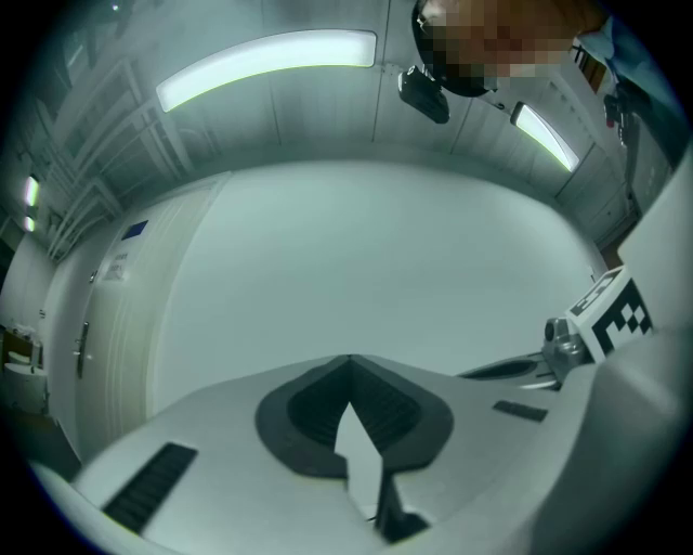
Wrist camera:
**How far is the spot at (251, 245) away from the spot at (450, 372), in centimeters? Return JSON.**
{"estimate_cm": 67.6}

**Determine whether the wall at pixel (352, 293) is positioned at a distance of less than 20 cm from the camera. Return JSON.**
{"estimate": false}

